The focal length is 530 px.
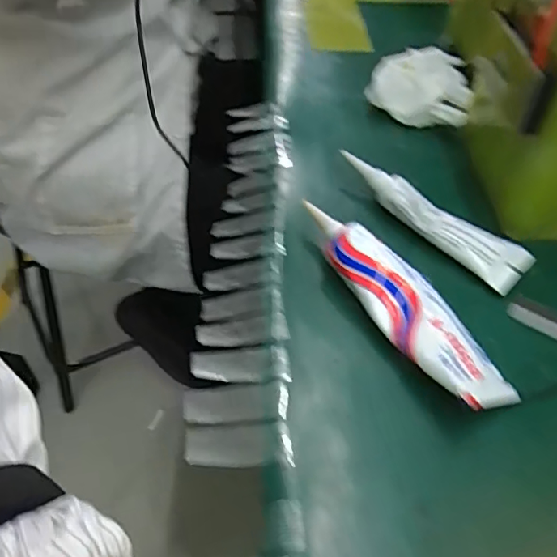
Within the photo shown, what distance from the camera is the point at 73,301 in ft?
3.834

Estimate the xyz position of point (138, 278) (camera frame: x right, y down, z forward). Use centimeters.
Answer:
(-21.6, -0.1, 81.9)

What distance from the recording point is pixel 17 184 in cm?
73.0

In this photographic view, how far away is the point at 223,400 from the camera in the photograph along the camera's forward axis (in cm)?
29.0

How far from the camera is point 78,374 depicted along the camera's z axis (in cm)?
100.3

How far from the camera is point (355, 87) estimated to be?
1.704ft

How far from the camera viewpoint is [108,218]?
0.726 metres

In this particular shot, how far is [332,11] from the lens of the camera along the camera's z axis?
2.761ft

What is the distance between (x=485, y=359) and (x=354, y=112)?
0.297 metres

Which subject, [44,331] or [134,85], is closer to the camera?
[134,85]

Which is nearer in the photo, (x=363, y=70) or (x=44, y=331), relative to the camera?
(x=363, y=70)

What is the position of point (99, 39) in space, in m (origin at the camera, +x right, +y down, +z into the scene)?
(-0.216, -0.288, 0.640)

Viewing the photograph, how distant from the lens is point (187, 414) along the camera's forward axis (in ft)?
0.931

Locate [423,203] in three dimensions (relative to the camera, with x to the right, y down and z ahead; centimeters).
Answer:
(10.7, -5.5, 39.2)

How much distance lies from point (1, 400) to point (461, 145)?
0.396 m

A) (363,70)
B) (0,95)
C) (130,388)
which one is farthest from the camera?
(130,388)

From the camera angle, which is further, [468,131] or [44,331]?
[44,331]

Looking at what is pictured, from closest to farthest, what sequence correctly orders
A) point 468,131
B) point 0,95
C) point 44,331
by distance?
point 468,131
point 0,95
point 44,331

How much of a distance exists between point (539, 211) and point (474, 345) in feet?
0.455

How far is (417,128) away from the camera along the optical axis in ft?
1.572

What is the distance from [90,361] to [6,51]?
1.922ft

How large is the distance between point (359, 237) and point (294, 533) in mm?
176
